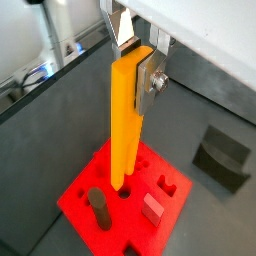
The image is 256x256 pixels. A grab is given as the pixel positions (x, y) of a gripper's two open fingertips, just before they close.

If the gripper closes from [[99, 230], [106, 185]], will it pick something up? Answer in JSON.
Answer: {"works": true}

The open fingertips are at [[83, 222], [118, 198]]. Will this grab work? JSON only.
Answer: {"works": true}

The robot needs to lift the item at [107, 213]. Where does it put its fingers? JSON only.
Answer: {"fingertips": [[87, 215], [111, 197]]}

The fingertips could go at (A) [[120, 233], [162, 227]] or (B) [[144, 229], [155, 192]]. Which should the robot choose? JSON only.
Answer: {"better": "B", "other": "slips"}

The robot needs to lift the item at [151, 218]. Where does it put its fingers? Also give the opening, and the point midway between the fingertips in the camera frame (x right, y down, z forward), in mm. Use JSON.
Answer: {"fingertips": [[136, 193], [168, 232]], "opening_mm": 86, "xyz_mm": [56, 130, 326]}

